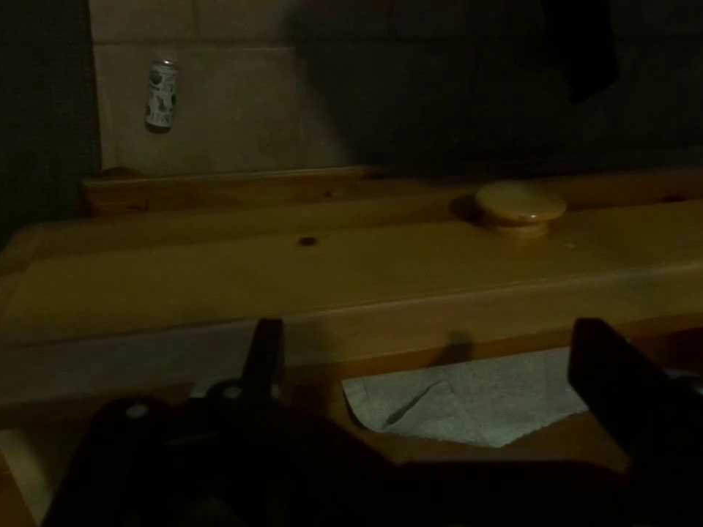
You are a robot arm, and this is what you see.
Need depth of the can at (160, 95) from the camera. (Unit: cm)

That's 83.1 cm.

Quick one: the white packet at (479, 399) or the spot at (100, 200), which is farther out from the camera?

The spot at (100, 200), by depth.

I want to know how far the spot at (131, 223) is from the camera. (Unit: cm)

It's 29.3 cm away.

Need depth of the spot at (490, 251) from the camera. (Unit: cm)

Roughly 27.0 cm from the viewpoint.

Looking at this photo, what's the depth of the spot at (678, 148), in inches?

Looks like 42.7 in.

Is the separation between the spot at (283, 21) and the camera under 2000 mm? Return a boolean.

true

